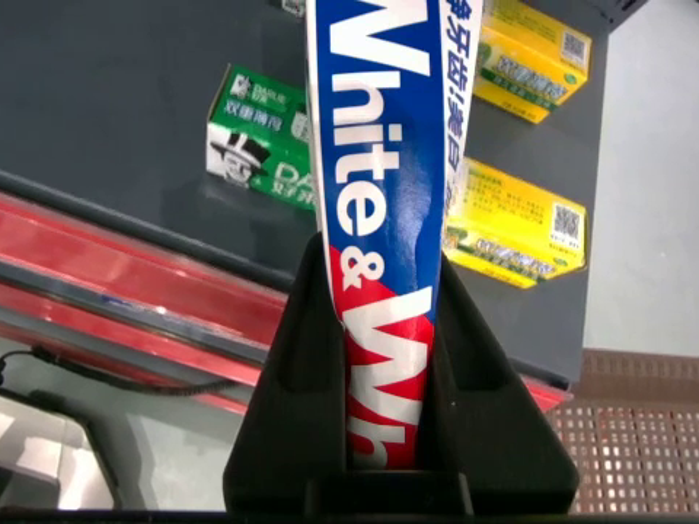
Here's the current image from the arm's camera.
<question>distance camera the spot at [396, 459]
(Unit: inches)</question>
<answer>It's roughly 3.4 inches from the lens.</answer>
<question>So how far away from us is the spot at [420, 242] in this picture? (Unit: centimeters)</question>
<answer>The depth is 7.7 centimeters.</answer>
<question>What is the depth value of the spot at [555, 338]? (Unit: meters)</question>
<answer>0.278 meters or so.</answer>
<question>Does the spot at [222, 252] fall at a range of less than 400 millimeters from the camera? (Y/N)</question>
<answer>Y.</answer>
